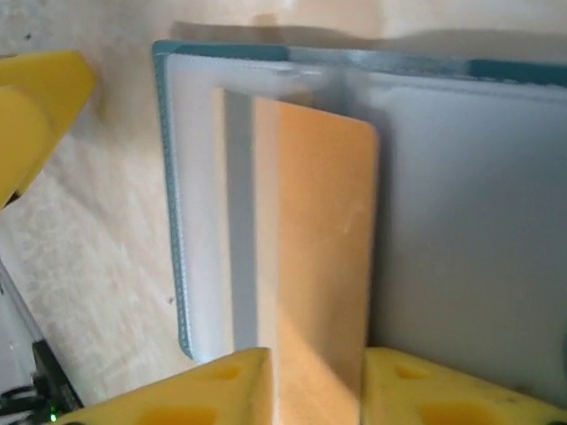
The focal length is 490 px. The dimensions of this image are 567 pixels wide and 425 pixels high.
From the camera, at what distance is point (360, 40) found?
0.09 metres

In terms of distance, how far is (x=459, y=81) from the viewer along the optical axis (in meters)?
0.07

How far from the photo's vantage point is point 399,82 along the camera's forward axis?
7.3 cm

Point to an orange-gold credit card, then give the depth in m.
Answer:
(315, 243), 0.088 m

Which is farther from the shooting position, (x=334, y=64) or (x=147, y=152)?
(x=147, y=152)

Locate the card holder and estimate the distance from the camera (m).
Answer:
(172, 206), 0.161 m

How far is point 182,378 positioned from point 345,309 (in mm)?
29

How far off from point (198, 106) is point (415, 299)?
7.2 centimetres

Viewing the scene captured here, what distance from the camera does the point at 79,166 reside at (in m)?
0.25

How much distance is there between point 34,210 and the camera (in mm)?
365

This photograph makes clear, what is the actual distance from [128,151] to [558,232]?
16.5 cm

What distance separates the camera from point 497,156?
63 mm

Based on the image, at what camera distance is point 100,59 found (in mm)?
196

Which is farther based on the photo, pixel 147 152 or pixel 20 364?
pixel 20 364

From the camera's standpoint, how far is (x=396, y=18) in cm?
8.1

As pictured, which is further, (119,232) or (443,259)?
(119,232)

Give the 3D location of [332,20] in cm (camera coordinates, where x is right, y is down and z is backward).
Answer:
(0.9, -3.7, -9.3)

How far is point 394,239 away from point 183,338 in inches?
4.79

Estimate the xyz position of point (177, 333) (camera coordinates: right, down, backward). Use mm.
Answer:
(-41, 47, -197)
